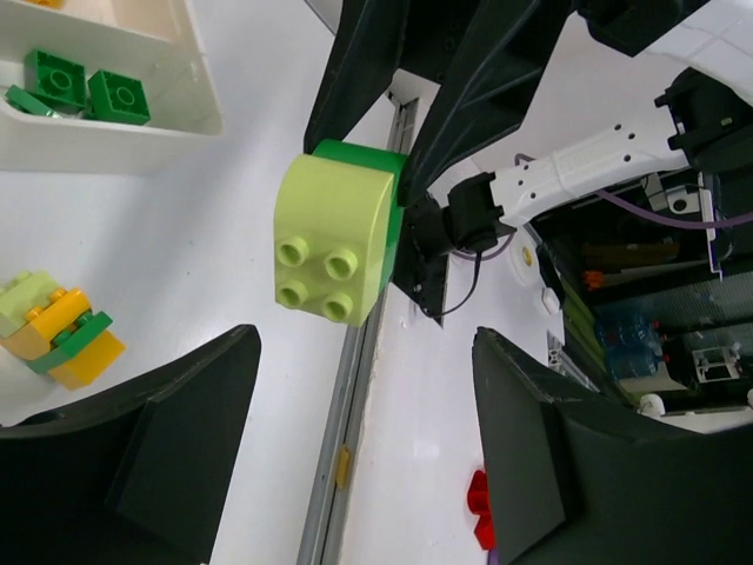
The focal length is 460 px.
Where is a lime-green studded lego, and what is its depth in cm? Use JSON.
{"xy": [333, 206], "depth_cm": 13.6}
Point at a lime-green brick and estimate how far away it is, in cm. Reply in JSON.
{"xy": [30, 291], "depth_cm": 25.9}
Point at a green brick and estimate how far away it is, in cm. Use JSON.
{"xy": [119, 99], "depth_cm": 33.0}
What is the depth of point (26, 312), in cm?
25.0
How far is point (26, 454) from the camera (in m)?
0.056
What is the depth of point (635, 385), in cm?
442.2
